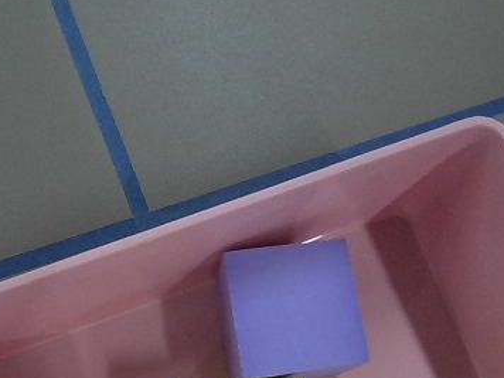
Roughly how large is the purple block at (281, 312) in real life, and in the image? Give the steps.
Real size ≈ 6.3 cm
Edges: (225, 319), (358, 303)
Size in the image = √((358 − 225)² + (319 − 303)²) = 134 px
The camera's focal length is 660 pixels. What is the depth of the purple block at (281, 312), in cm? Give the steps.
Distance from the camera = focal length × real size ÷ size in the image = 660 × 6.3 ÷ 134 = 31.0 cm
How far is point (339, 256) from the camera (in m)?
0.314
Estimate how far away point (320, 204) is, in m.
0.315
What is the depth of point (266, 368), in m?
0.298
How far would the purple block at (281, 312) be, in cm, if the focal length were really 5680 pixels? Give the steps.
Distance from the camera = focal length × real size ÷ size in the image = 5680 × 6.3 ÷ 134 = 267.0 cm
